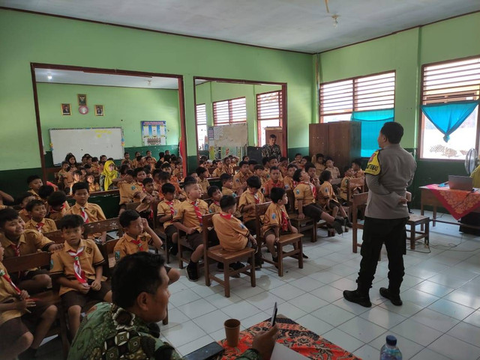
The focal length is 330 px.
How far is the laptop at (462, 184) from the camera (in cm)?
484.4
